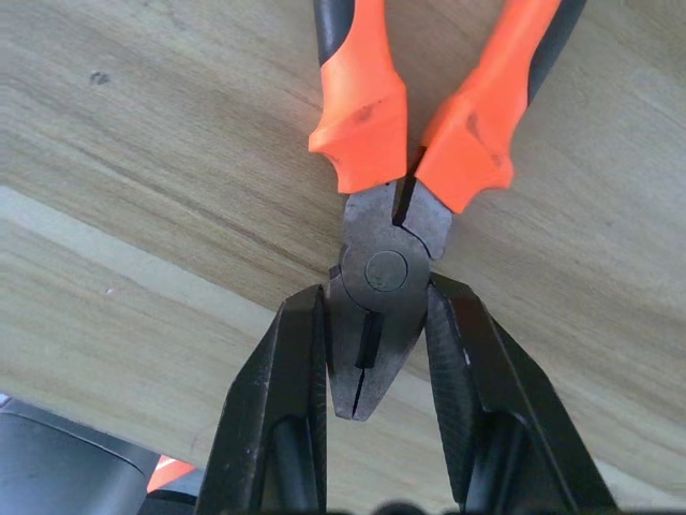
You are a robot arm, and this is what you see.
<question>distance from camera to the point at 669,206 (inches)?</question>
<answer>4.3in</answer>
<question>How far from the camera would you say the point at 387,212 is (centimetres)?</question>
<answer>8.4cm</answer>
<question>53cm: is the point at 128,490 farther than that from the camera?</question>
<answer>No</answer>
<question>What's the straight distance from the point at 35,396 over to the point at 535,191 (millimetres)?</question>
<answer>145mm</answer>
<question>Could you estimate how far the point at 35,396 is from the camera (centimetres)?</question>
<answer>11.6cm</answer>
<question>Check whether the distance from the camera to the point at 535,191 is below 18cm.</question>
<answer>Yes</answer>
